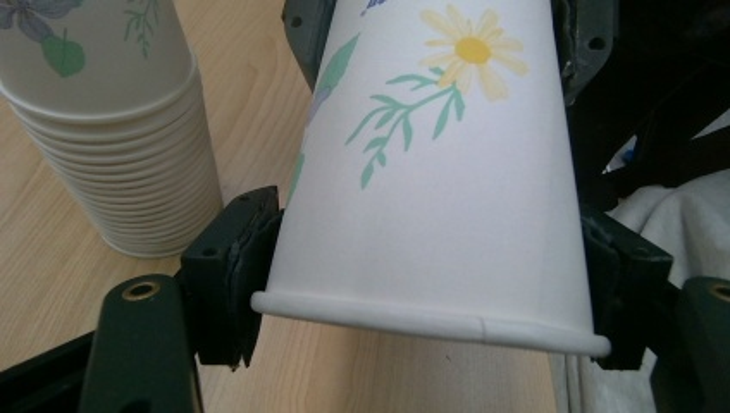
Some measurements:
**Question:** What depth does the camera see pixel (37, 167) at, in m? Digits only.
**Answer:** 0.238

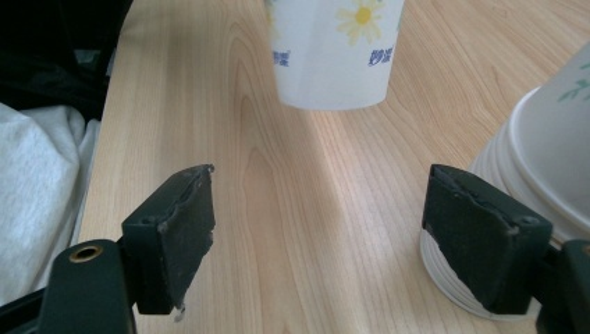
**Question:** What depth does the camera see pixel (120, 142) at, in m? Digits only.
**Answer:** 0.242

